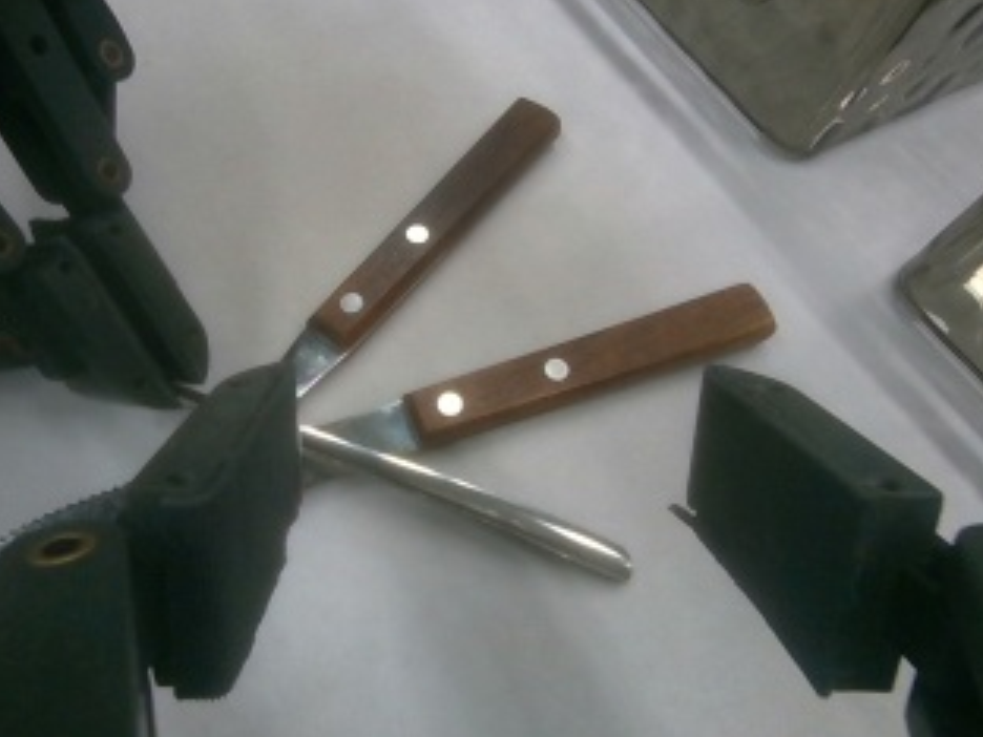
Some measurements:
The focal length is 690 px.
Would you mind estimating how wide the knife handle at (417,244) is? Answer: Roughly 1.5cm.
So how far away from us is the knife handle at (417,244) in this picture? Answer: Roughly 18.0cm.
